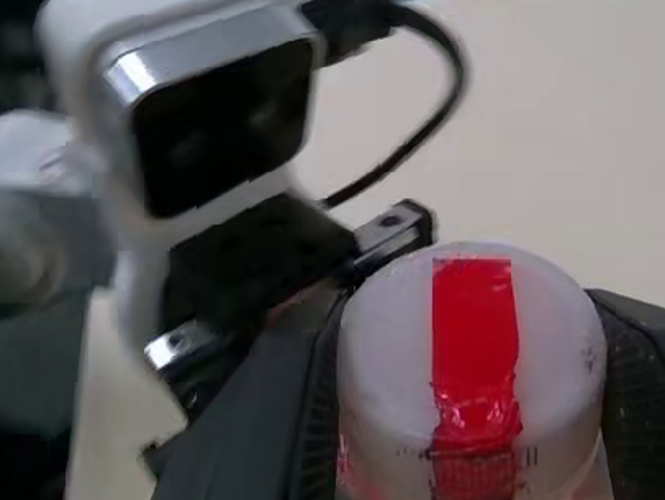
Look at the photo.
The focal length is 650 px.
- How far away from the viewer does the point at <61, 46> sit?
1. 7 centimetres
2. 4 centimetres
3. 11 centimetres
- 3.
- How far do you reckon the point at <9, 294> is from the red-and-white cap seen at <469, 345>?
1. 21 centimetres
2. 36 centimetres
3. 103 centimetres
4. 61 centimetres
- 1.
- how far away is the red-and-white cap seen at <469, 345> from the camera in this shot
1. 4 centimetres
2. 8 centimetres
3. 1 centimetre
4. 2 centimetres
- 2.
- Check whether the point at <377, 374> lies at a greater depth than the point at <125, 120>.
1. No
2. Yes
- 1.
- From where the camera sits, does the point at <428, 368> lie nearer than the point at <9, 294>?
1. No
2. Yes
- 2.
- For the log: distance between the point at <443, 427> and the point at <254, 76>?
1. 8 centimetres
2. 17 centimetres
- 1.
